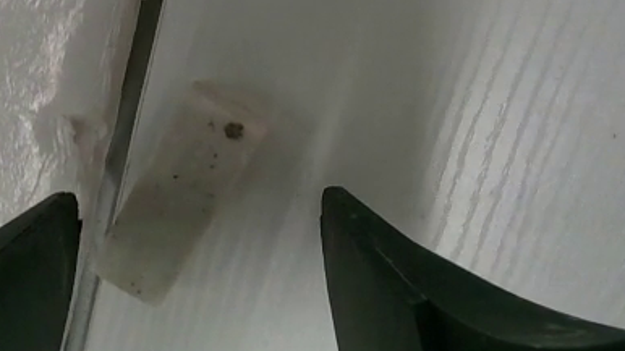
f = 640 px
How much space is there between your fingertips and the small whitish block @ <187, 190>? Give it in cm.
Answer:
~0.4 cm
